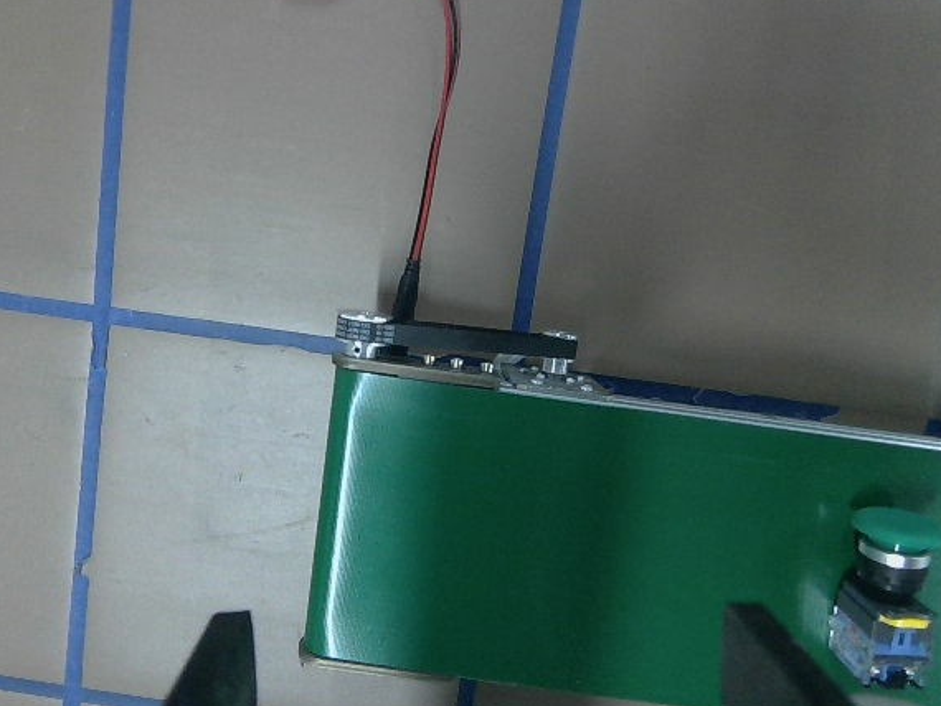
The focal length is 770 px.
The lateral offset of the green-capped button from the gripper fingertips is 20.8 centimeters to the right.
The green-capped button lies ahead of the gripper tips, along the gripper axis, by 19.8 centimeters.
